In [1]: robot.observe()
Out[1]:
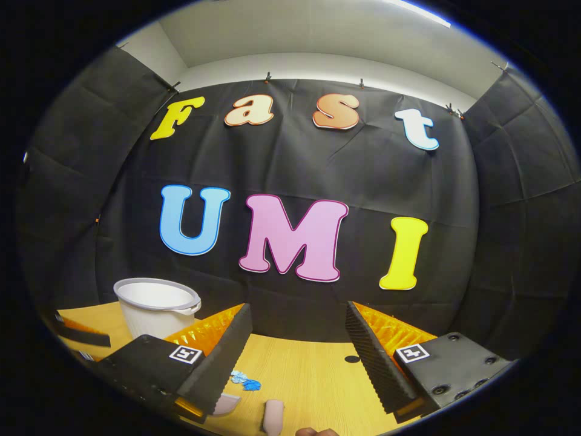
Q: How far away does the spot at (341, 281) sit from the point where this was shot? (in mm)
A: 596 mm
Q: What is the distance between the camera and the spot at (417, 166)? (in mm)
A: 635 mm
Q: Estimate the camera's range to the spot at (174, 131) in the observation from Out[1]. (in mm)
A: 738 mm
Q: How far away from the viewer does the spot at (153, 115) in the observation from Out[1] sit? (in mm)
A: 732 mm
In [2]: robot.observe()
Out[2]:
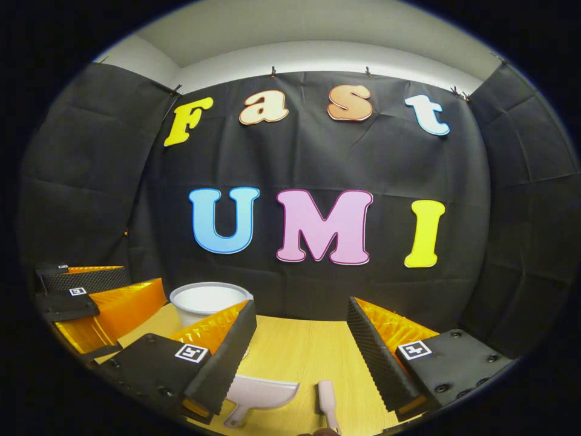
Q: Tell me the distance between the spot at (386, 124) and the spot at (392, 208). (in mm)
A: 328 mm
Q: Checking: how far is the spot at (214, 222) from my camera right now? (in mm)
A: 624 mm
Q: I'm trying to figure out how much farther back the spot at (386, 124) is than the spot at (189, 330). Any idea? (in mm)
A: 436 mm
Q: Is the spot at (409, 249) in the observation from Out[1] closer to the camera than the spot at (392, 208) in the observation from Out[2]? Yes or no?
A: no
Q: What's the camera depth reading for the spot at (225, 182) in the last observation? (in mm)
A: 618 mm
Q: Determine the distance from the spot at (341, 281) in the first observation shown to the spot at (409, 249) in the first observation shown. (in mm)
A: 281 mm
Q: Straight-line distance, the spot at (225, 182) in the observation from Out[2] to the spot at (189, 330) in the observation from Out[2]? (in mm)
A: 594 mm
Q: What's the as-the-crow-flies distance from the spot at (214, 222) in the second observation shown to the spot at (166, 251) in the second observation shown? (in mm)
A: 281 mm
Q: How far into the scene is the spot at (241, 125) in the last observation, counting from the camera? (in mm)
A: 613 mm
